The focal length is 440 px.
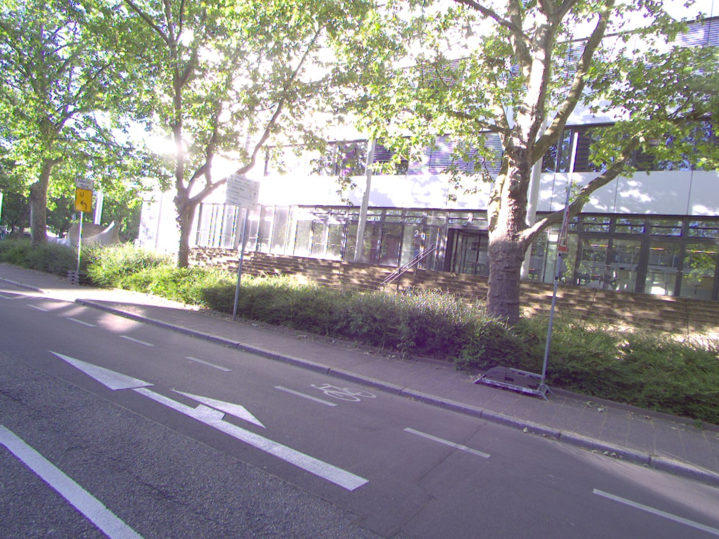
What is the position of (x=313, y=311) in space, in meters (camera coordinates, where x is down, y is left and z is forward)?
(0.95, 1.09, 10.52)

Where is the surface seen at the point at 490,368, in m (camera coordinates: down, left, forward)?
(1.77, -2.43, 8.10)

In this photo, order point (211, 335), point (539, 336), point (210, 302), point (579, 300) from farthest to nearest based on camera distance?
point (579, 300)
point (210, 302)
point (211, 335)
point (539, 336)

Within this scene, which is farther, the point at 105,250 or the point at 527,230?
the point at 105,250

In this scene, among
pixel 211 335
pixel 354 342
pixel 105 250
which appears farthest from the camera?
pixel 105 250

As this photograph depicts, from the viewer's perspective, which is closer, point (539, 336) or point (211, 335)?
point (539, 336)

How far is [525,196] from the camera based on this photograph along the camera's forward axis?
28.5 ft

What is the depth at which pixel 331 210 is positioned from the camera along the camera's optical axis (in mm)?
26768

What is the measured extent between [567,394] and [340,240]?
25052 millimetres

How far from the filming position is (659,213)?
57.5ft

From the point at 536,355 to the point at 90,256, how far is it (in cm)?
1533

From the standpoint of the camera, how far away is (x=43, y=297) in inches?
488

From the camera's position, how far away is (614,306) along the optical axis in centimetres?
1371

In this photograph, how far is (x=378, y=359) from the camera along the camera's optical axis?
860 centimetres

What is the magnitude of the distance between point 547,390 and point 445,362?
1908 millimetres

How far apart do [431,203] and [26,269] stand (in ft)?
59.9

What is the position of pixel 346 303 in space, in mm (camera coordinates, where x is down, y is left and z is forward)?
(752, 289, 10139)

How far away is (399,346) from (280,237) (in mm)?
32418

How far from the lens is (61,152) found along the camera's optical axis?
20.9 metres

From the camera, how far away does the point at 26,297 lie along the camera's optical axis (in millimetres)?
11815

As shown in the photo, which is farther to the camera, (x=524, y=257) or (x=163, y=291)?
(x=163, y=291)

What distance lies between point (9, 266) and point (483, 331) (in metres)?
20.4

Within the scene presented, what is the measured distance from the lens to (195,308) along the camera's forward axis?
40.8 ft
